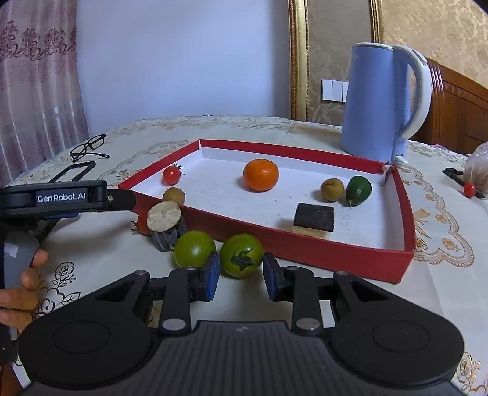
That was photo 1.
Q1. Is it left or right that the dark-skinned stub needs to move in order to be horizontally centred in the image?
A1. right

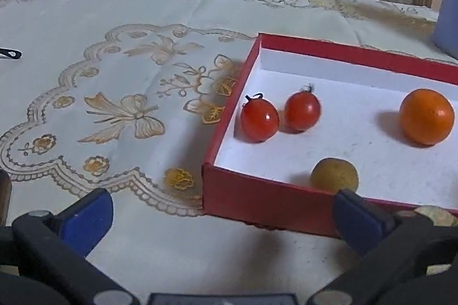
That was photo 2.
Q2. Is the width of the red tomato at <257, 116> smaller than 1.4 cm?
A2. nope

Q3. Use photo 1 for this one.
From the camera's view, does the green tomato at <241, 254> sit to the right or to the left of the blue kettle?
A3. left

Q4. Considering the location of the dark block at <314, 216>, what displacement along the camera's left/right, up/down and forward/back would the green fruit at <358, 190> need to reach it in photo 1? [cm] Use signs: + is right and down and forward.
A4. -7.4, 2.6, -5.4

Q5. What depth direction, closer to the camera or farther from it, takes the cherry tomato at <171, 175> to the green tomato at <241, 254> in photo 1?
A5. closer

